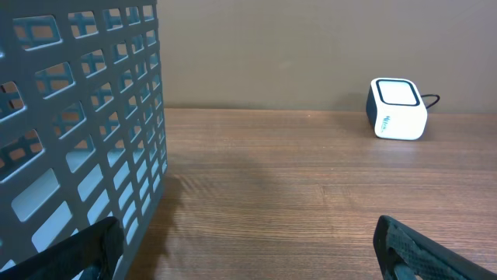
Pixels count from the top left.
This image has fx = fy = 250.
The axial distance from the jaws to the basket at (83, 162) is 6.2 centimetres.
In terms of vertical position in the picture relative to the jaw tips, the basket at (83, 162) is further up.
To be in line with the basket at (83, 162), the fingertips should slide 10.2 centimetres to the left.
